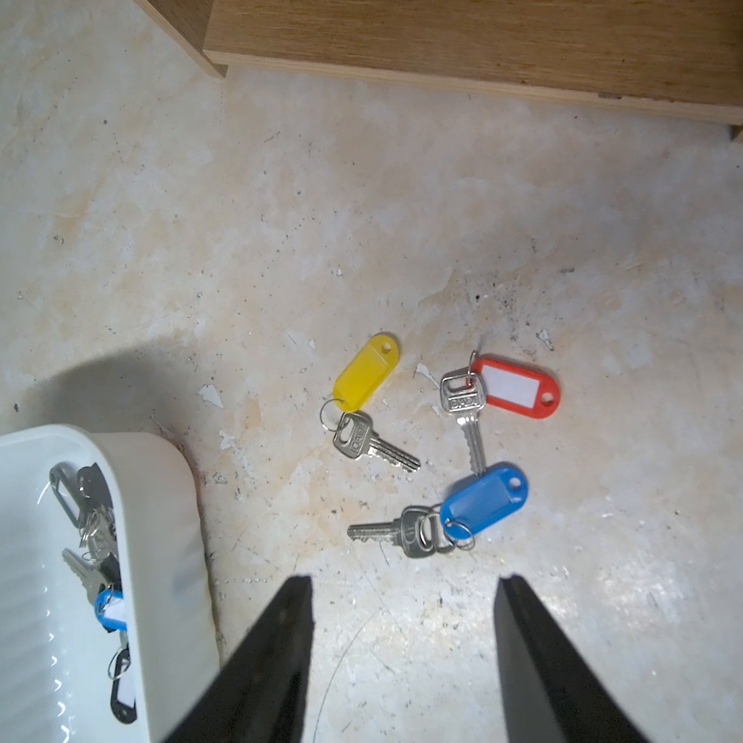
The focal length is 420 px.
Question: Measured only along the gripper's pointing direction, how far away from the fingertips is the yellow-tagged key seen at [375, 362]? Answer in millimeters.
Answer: Close to 151 mm.

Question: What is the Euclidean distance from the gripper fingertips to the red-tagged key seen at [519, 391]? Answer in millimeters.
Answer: Close to 144 mm.

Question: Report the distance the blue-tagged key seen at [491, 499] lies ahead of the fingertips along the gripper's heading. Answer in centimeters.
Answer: Estimated 10 cm.

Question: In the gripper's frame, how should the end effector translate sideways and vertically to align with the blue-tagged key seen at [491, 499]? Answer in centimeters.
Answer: In the gripper's frame, pointing the fingers straight at the blue-tagged key seen at [491, 499] calls for a shift of 5 cm right and 7 cm down.

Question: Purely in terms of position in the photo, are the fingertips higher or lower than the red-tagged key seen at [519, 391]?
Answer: The fingertips are lower in the photo.

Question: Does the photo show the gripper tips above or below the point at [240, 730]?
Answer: In the photo, the gripper tips are above the point at [240, 730].

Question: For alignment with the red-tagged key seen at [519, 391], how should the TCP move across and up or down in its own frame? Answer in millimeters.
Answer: The in-plane displacement from the gripper axis to the red-tagged key seen at [519, 391] amounts to 68 mm right and 20 mm down.

